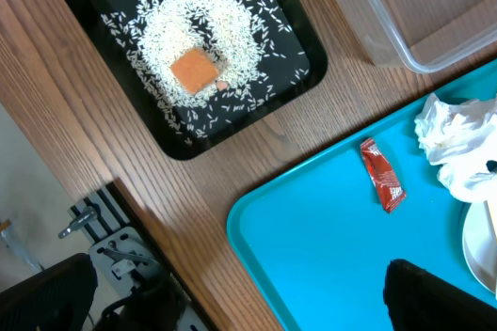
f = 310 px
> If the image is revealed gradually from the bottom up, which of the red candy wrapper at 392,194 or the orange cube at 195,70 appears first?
The red candy wrapper.
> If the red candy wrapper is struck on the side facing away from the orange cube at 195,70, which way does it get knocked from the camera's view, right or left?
Left.
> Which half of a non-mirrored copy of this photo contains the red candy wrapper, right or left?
Right.
